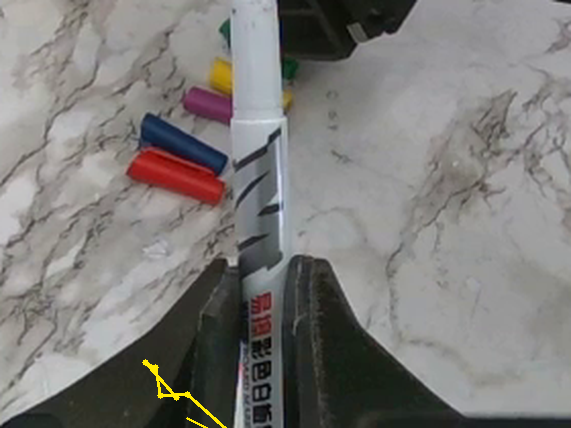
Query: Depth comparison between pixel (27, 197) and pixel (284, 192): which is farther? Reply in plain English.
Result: Looking at pixel (27, 197) and pixel (284, 192), the one further back is pixel (27, 197).
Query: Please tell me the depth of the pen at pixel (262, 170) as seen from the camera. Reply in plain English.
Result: From the viewpoint of this photo, the pen at pixel (262, 170) is 14.1 cm away.
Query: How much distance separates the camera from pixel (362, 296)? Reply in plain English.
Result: Pixel (362, 296) has a depth from the camera of 34.7 cm.
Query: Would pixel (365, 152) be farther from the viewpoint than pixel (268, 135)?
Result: Yes.
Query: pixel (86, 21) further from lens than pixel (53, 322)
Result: Yes.
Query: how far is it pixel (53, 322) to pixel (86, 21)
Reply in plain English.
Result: A string stretched from pixel (53, 322) to pixel (86, 21) would measure 15.3 cm.
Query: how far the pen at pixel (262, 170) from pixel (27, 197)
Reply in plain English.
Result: The pen at pixel (262, 170) and pixel (27, 197) sit about 22.3 cm from each other.
